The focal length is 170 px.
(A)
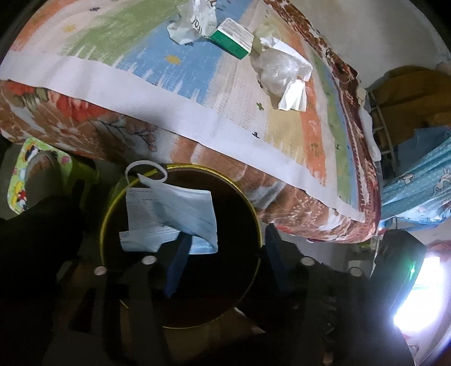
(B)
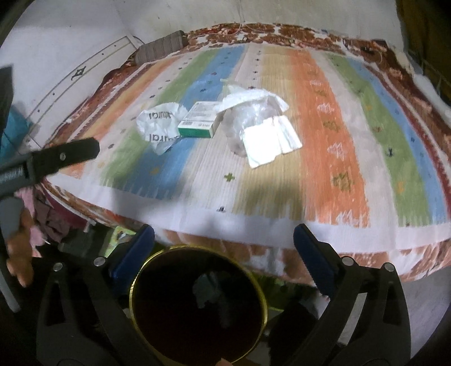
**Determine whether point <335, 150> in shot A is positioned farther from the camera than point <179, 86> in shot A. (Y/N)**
Y

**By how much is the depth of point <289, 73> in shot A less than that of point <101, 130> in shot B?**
23.1 centimeters

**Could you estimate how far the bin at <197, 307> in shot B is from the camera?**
37.8 centimeters

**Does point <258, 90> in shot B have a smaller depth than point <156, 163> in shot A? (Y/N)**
N

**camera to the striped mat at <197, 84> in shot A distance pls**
18.6 centimeters

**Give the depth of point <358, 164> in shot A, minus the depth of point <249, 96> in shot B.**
31.9 centimeters

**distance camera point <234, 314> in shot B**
33.4 centimeters

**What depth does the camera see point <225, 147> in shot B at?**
31.0 centimeters

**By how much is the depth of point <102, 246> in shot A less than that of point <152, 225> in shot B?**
11.5 centimeters

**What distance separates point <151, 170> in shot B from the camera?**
31.6 centimeters

